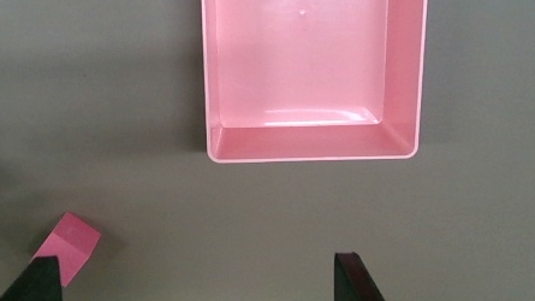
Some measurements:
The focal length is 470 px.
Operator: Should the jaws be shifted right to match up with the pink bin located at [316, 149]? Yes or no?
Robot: yes
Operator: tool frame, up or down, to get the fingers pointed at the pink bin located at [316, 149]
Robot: down
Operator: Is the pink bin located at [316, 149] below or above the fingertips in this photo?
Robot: above
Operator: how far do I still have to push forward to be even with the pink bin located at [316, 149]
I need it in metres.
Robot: 0.385 m
